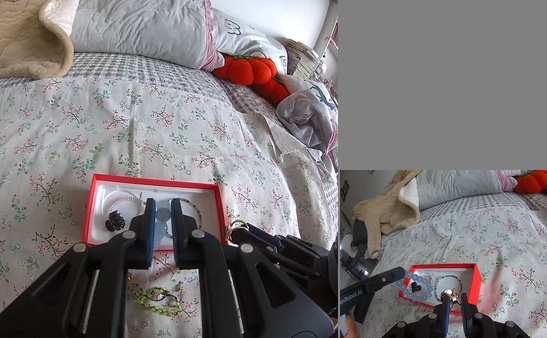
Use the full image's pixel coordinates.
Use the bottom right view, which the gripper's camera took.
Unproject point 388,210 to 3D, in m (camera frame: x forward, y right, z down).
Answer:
(0.848, -0.543, -0.450)

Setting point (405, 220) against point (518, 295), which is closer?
point (518, 295)

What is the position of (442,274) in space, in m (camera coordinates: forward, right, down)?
(0.225, -0.002, 0.045)

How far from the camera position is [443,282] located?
209 mm

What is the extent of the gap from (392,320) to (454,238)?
357 mm

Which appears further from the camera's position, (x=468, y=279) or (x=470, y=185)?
(x=470, y=185)

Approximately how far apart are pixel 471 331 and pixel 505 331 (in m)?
0.027

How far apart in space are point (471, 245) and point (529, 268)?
7.03 inches

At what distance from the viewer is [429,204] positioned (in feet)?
2.291

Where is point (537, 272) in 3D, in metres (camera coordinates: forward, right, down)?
(0.151, 0.204, 0.031)

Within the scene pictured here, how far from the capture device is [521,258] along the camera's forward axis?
7.48 inches

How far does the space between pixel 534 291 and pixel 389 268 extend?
0.528 meters

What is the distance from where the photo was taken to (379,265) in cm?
54.9

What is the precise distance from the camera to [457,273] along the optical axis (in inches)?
8.02

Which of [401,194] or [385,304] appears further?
[401,194]

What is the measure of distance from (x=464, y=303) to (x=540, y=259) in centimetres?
22.2

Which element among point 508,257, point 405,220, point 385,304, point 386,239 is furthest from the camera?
point 386,239

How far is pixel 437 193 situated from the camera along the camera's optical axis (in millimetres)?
618

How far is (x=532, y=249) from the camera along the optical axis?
19.0cm

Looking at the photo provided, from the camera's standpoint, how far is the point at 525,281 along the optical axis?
0.157 metres

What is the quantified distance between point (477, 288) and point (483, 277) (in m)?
0.042

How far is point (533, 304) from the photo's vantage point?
0.389 ft

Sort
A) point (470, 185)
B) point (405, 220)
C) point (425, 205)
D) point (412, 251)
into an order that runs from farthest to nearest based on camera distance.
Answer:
point (425, 205), point (405, 220), point (470, 185), point (412, 251)
